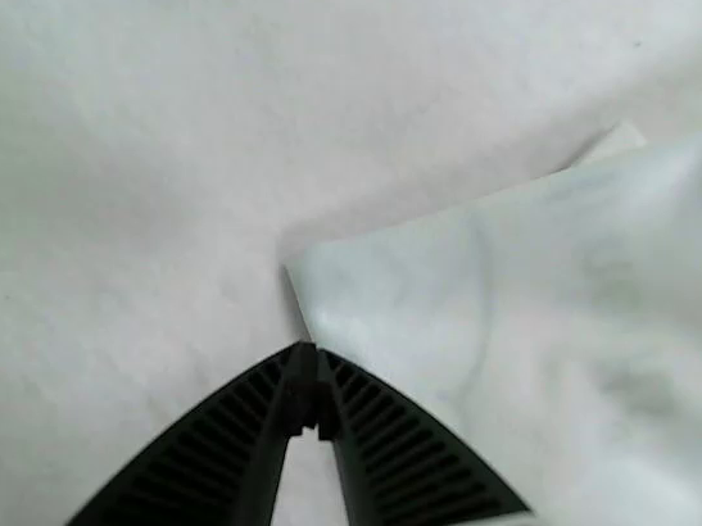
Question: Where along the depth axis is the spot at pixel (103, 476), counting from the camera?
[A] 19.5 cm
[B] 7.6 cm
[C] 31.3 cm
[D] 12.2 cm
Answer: [A] 19.5 cm

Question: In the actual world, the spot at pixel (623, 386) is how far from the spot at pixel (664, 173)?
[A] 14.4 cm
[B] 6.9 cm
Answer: [B] 6.9 cm

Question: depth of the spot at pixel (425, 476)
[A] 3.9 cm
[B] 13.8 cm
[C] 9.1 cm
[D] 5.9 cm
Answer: [C] 9.1 cm

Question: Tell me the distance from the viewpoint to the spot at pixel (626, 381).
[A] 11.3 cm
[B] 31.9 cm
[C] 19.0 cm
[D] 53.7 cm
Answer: [C] 19.0 cm

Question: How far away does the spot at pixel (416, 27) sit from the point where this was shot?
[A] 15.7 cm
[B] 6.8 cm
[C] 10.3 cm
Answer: [A] 15.7 cm

